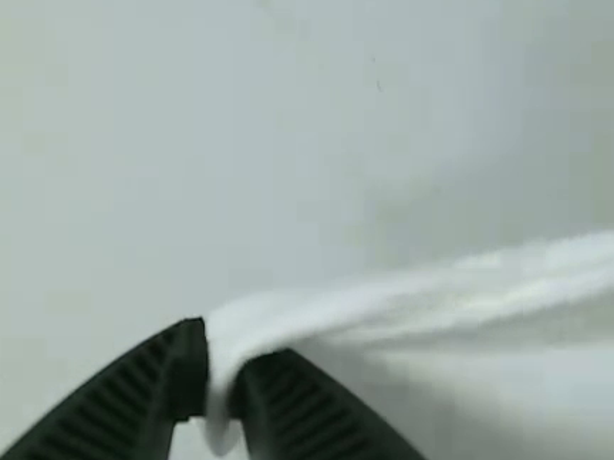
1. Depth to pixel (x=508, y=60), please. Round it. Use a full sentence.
From the look of it, pixel (x=508, y=60) is 11 inches from the camera.
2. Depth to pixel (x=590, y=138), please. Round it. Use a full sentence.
From the look of it, pixel (x=590, y=138) is 12 inches from the camera.
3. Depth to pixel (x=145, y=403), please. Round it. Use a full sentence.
From the look of it, pixel (x=145, y=403) is 4 inches from the camera.
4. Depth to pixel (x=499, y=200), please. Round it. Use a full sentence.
From the look of it, pixel (x=499, y=200) is 12 inches from the camera.
